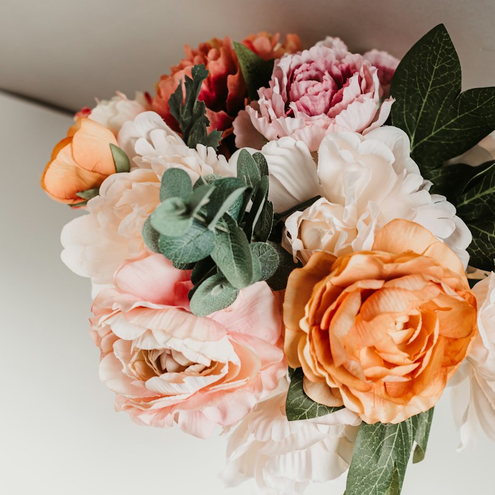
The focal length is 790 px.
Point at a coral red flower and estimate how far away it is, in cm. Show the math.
Location: (220, 76)
Opposite edges: (156, 111), (294, 34)
Size in the image = √((294 - 156)² + (111 - 34)²) = 158 px
Real size ≈ 9.6 cm
Distance from the camera = focal length × real size / size in the image = 790 × 9.6 / 158 = 48.0 cm
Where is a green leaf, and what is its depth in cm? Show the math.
Location: (441, 103)
Opposite edges: (421, 39), (456, 155)
Size in the image = √((456 - 421)² + (155 - 39)²) = 121 px
Real size ≈ 6.6 cm
Distance from the camera = focal length × real size / size in the image = 790 × 6.6 / 121 = 43.1 cm
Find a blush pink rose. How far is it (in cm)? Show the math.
Location: (185, 350)
Opposite edges: (93, 317), (279, 381)
Size in the image = √((279 - 93)² + (381 - 317)²) = 197 px
Real size ≈ 9.2 cm
Distance from the camera = focal length × real size / size in the image = 790 × 9.2 / 197 = 36.9 cm
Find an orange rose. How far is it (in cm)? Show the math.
Location: (381, 324)
Opposite edges: (306, 392), (454, 256)
Size in the image = √((454 - 306)² + (392 - 256)²) = 201 px
Real size ≈ 8.9 cm
Distance from the camera = focal length × real size / size in the image = 790 × 8.9 / 201 = 35.0 cm
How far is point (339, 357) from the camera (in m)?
0.35
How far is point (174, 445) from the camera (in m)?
0.60
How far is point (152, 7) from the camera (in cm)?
56.8
